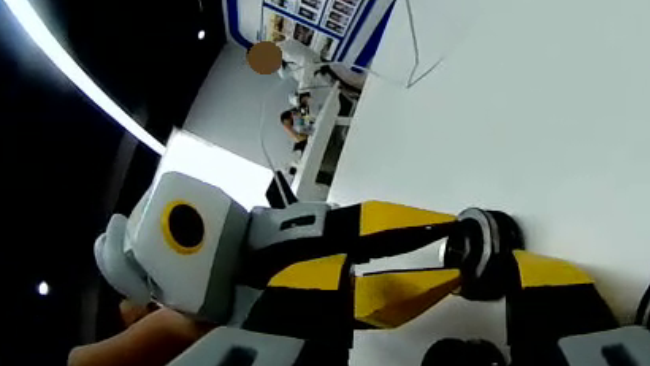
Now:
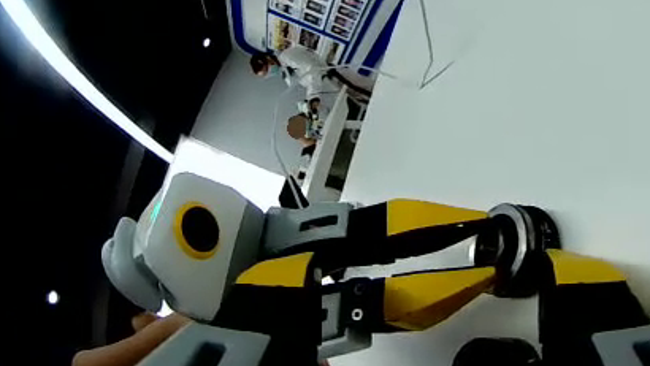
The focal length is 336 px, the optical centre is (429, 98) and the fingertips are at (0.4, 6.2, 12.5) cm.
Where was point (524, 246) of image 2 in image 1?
[489, 250]
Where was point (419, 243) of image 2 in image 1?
[391, 243]
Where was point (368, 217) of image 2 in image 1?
[343, 218]
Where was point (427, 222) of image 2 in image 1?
[398, 224]
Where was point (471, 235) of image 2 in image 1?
[442, 237]
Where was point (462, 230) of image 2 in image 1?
[431, 232]
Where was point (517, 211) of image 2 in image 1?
[484, 215]
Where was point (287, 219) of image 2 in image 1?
[269, 218]
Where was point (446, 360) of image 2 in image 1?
[416, 359]
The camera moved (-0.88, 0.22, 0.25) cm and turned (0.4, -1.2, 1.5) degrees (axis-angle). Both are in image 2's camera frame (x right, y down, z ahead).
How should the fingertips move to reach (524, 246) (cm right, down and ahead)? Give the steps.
Match in image 1: (489, 250)
Lens distortion: too large to triangulate
Depth by eye ≈ 12.0 cm
Right of the camera ≈ 3.8 cm
Down from the camera ≈ 5.9 cm
Offset = (right, down, depth) - fingertips = (3.8, 5.9, 12.0) - (0.4, 6.2, 12.5) = (3.4, -0.3, -0.5) cm
Is that point where the fingertips would close? maybe
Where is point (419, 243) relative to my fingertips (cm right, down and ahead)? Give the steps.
Match in image 1: (391, 243)
Lens distortion: too large to triangulate
Depth by eye ≈ 14.3 cm
Right of the camera ≈ -0.5 cm
Down from the camera ≈ 6.6 cm
Offset = (right, down, depth) - fingertips = (-0.5, 6.6, 14.3) - (0.4, 6.2, 12.5) = (-0.9, 0.4, 1.8) cm
Is that point where the fingertips would close? no
